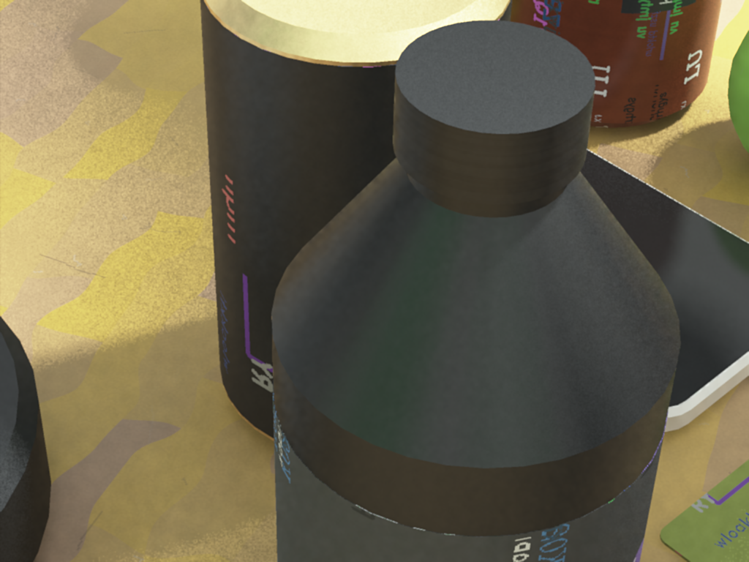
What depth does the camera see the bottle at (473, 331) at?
approx. 260 mm
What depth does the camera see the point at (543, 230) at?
approx. 260 mm
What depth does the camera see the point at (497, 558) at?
approx. 277 mm
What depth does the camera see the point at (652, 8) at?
approx. 486 mm
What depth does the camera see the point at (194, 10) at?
approx. 566 mm
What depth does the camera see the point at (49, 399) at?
approx. 429 mm
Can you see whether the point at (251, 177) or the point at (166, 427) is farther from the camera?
the point at (166, 427)
